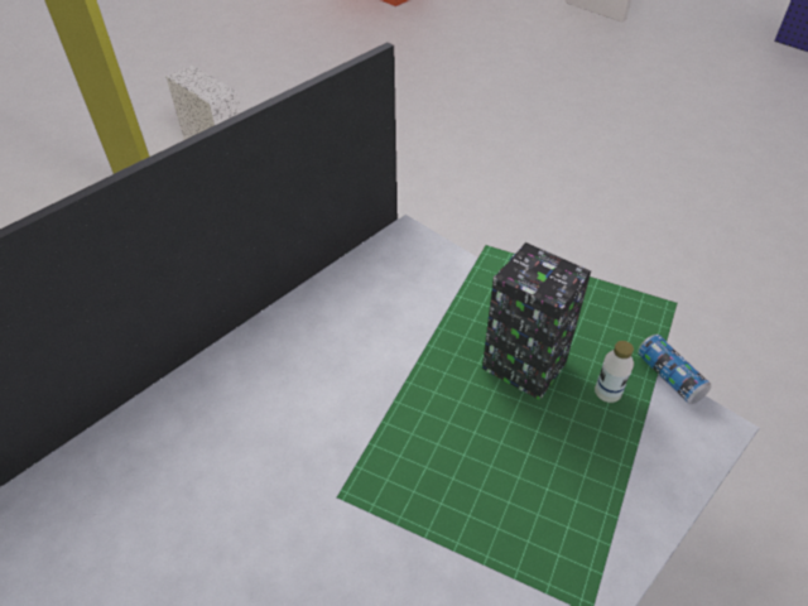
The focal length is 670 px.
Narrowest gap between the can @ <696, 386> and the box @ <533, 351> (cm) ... 13.1
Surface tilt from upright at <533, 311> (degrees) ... 0
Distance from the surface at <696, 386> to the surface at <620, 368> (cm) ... 14.8
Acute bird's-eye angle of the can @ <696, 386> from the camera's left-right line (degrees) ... 61
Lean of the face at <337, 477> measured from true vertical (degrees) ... 90
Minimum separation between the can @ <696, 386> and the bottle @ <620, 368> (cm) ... 6.9
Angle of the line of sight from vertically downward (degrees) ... 43
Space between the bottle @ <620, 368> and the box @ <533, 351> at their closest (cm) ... 6.8
